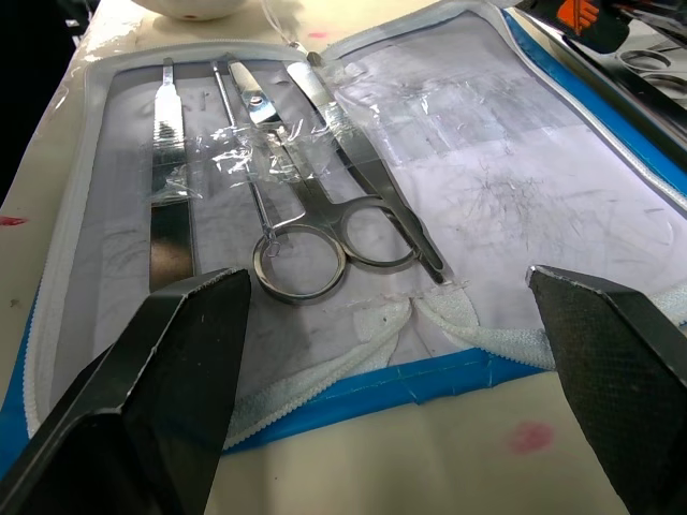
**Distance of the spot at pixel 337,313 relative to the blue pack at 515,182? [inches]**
2.7 inches.

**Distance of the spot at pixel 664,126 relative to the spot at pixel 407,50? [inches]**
3.9 inches.

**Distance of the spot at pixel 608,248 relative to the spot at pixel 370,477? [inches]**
3.3 inches.

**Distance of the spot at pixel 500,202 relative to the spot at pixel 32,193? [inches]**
5.7 inches.

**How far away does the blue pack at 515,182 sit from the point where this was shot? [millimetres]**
126 millimetres.

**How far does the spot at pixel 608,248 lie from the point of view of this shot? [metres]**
0.110 metres.

